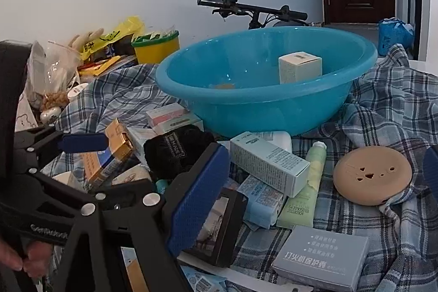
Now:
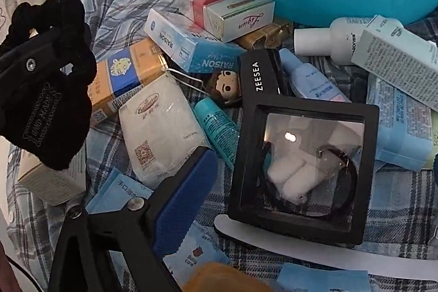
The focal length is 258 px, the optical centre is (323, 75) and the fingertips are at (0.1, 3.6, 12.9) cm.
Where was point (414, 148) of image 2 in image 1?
[259, 211]
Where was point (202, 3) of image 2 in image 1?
[157, 121]
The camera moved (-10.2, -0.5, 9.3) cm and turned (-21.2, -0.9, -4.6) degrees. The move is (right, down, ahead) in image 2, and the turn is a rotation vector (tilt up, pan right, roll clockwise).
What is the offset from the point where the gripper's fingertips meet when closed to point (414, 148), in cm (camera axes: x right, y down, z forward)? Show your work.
In image 1: (259, 211)
Lens distortion: too large to triangulate
Depth: about 13.8 cm
Right of the camera: about 5.3 cm
Down from the camera: about 4.2 cm
Offset = (right, down, depth) - fingertips = (5.3, 4.2, 13.8) - (0.1, 3.6, 12.9) = (5.2, 0.6, 0.9) cm
Would the fingertips close on that exact spot? no
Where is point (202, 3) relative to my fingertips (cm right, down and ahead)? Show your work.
In image 1: (157, 121)
Lens distortion: too large to triangulate
Depth: about 19.5 cm
Right of the camera: about -10.3 cm
Down from the camera: about -6.0 cm
Offset = (right, down, depth) - fingertips = (-10.3, -6.0, 19.5) - (0.1, 3.6, 12.9) = (-10.4, -9.6, 6.6) cm
Would the fingertips close on that exact spot? no
